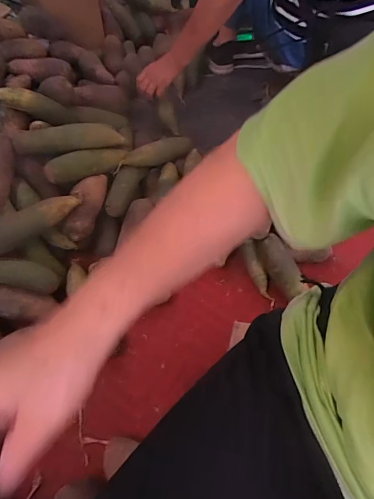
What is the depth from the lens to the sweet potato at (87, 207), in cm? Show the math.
Edge pixels: (92, 176), (78, 242)
Physical size across the line of sight ~ 13.8 cm
Apparent size = sqrt((92 - 78)**2 + (242 - 176)**2) = 67 px
Focal length ~ 340 px
Distance from the camera = focal length * physical size / apparent size = 340 * 13.8 / 67 = 70.0 cm
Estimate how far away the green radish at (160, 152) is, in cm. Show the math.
Edge pixels: (121, 164), (190, 141)
Physical size across the line of sight ~ 16.9 cm
Apparent size = sqrt((190 - 121)**2 + (164 - 141)**2) = 73 px
Distance from the camera = focal length * physical size / apparent size = 340 * 16.9 / 73 = 78.7 cm
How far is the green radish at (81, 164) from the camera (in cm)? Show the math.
Edge pixels: (45, 175), (127, 152)
Physical size across the line of sight ~ 17.7 cm
Apparent size = sqrt((127 - 45)**2 + (175 - 152)**2) = 85 px
Distance from the camera = focal length * physical size / apparent size = 340 * 17.7 / 85 = 70.8 cm
